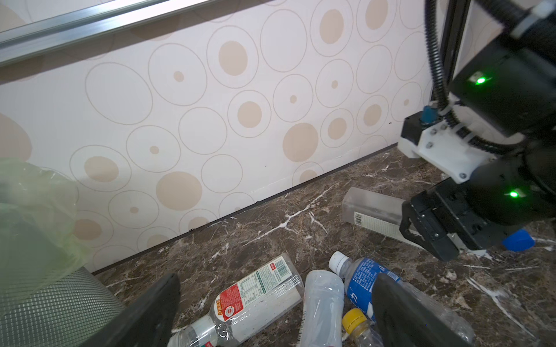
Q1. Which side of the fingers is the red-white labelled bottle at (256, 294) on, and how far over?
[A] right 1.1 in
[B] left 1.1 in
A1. B

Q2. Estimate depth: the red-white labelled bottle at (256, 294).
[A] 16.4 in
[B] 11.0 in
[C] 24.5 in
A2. B

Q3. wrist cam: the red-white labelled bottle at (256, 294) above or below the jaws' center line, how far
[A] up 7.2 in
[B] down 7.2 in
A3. B

